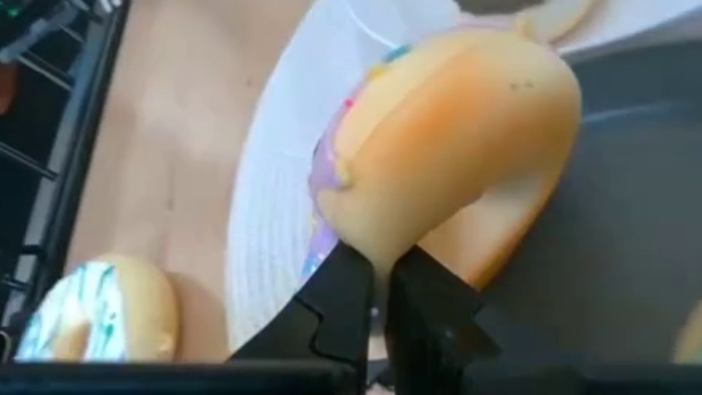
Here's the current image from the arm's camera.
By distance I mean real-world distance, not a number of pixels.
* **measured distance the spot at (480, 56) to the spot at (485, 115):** 1 centimeter
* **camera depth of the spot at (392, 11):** 21 centimeters
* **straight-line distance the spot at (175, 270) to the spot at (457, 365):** 19 centimeters
